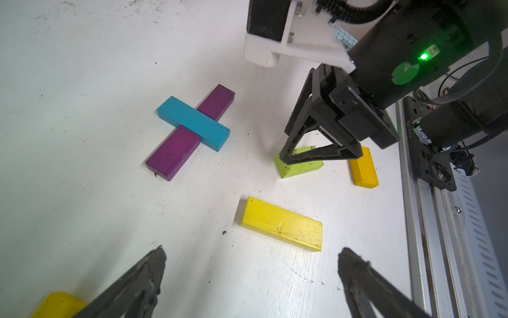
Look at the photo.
Does the yellow block at column 270, row 220 sit on the left-hand side of the gripper in this picture?
Answer: no
Does the teal block at column 175, row 111 sit on the left-hand side of the gripper in this picture?
Answer: yes
how far ahead along the gripper direction is the teal block at column 175, row 111
[meters] Tell me briefly.
Answer: Estimated 0.16 m.
how far forward along the gripper's pointing direction is the yellow block at column 270, row 220 relative to the finger tips
[meters] Tell me briefly.
Answer: Still 0.08 m.
How much up or down, in tool terms, separates the jaws' aim from the teal block at column 175, row 111? [meters] Answer in a sentence.
Answer: That's 0.03 m up, gripper frame.
